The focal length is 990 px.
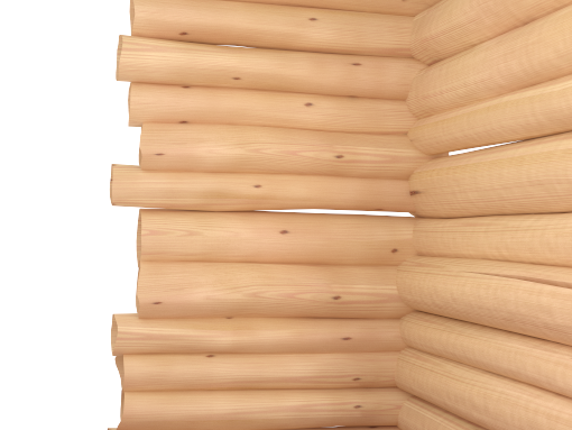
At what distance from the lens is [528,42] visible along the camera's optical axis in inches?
241

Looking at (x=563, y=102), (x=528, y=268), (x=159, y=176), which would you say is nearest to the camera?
(x=563, y=102)

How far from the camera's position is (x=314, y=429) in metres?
8.21

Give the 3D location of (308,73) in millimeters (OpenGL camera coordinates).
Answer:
(186, 1123, -7997)

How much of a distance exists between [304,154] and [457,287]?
6.09ft

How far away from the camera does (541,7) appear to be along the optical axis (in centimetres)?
622

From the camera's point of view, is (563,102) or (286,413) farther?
(286,413)

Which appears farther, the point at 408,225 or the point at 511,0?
the point at 408,225

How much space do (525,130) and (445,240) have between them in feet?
4.88

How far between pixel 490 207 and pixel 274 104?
2077 millimetres

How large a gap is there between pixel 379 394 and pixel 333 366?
0.48 meters

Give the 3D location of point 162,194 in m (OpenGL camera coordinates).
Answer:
(-0.97, 0.15, -7.86)

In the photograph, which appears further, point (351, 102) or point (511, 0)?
point (351, 102)

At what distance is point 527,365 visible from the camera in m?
5.99

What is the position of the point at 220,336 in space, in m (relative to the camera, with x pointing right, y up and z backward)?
(-0.52, -0.97, -7.92)

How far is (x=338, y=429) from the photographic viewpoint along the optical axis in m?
8.25

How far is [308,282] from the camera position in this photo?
8.03 meters

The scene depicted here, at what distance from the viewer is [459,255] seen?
7.44 m

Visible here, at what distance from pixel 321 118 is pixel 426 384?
230cm

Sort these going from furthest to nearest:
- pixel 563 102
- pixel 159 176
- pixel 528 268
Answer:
pixel 159 176
pixel 528 268
pixel 563 102

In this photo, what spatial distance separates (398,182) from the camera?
8.33 m

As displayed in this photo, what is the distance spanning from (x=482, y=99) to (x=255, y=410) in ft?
9.98

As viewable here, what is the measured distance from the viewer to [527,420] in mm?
5885
